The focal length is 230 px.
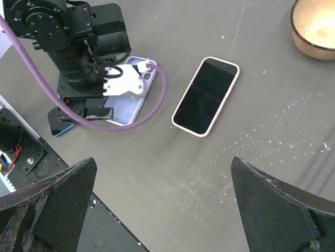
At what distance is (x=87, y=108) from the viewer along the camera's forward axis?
451mm

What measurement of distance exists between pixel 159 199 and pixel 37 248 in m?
0.33

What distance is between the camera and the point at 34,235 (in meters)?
0.08

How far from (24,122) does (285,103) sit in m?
0.57

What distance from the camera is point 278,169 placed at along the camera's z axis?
362mm

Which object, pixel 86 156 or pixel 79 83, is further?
pixel 86 156

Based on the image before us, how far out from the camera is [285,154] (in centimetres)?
36.5

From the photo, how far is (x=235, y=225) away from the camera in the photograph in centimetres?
35.5

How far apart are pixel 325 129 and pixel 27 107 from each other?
63.4 cm

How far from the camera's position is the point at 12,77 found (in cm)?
61.1

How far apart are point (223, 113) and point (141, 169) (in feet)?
0.60

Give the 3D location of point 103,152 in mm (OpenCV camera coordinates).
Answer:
(-129, 54, 462)

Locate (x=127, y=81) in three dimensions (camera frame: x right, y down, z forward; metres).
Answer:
(-0.072, -0.079, 0.413)

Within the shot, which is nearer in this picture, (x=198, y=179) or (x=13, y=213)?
(x=13, y=213)

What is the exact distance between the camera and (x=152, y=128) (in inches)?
17.59

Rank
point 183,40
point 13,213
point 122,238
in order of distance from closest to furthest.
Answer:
point 13,213 → point 122,238 → point 183,40

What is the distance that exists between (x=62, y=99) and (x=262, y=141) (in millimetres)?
360

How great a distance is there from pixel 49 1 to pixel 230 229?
15.45 inches

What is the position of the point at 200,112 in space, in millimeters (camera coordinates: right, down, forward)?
(60, -24, 420)

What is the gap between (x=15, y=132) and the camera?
0.51 m

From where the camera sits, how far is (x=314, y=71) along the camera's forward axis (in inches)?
15.40

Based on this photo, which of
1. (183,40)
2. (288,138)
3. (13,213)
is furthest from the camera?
(183,40)

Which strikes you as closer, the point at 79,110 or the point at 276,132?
the point at 276,132
